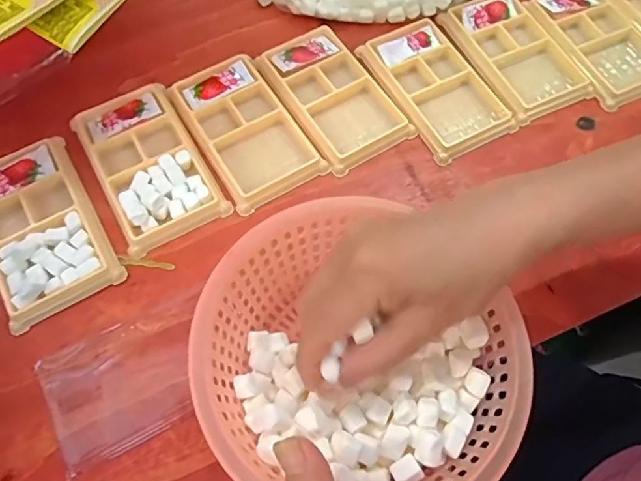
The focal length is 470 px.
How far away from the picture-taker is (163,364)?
0.31m

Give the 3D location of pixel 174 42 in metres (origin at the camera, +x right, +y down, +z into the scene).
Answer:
(-0.133, -0.180, 0.428)

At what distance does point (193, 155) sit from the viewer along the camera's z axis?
368 millimetres

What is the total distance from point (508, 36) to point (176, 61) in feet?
0.98

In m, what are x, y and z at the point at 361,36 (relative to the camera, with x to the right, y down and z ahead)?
(0.037, -0.184, 0.426)

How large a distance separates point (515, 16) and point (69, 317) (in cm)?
45.3

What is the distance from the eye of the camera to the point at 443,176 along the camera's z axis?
380 mm

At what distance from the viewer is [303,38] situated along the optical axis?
0.42 m

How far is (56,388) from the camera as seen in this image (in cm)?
30.2

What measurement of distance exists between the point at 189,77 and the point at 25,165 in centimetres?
14.4

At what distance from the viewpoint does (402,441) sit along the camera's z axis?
245 mm

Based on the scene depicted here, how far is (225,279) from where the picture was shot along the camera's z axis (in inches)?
10.29

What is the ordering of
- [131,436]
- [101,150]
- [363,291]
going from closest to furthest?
[363,291] < [131,436] < [101,150]

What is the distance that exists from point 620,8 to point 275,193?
0.37 meters

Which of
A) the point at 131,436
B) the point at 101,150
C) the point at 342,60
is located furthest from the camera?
the point at 342,60

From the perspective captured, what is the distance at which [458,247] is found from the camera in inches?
8.26

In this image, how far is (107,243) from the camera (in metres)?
0.34

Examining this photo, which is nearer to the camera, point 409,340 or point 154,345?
point 409,340

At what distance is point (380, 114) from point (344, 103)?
0.03 metres

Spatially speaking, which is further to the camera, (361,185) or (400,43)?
(400,43)

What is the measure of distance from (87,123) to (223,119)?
0.11 m

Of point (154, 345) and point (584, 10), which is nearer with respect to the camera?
point (154, 345)

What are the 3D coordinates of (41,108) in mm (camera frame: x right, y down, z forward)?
(-237, -112, 401)
